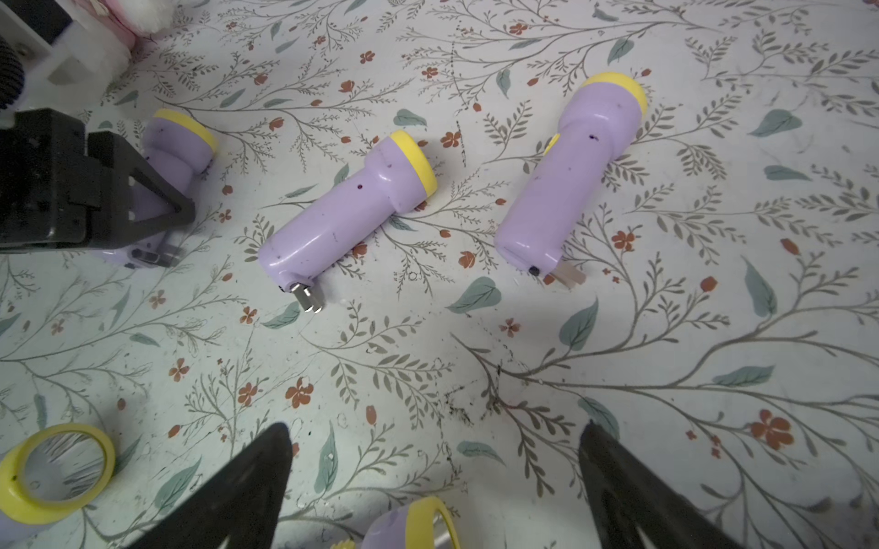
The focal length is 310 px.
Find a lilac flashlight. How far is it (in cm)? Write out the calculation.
Position in the image: (599, 121)
Opposite edges: (534, 275), (607, 72)
Span in the image = √((607 - 534)² + (275 - 72)²) = 216 px
Real span ≈ 12.5 cm
Distance from the camera = focal length × real span / span in the image = 310 × 12.5 / 216 = 17.9 cm
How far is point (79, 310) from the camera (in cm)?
24.3
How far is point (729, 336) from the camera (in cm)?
16.1
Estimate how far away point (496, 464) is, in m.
0.16
